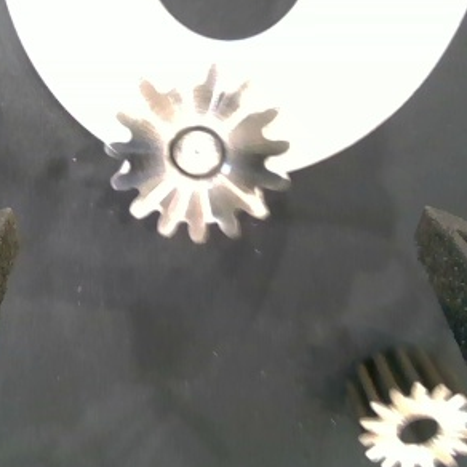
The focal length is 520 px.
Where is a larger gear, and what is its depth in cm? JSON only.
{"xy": [199, 151], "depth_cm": 13.0}
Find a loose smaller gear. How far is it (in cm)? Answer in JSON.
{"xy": [419, 424], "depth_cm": 18.9}
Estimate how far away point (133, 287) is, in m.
0.201
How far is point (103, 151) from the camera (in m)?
0.181
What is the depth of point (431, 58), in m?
0.155
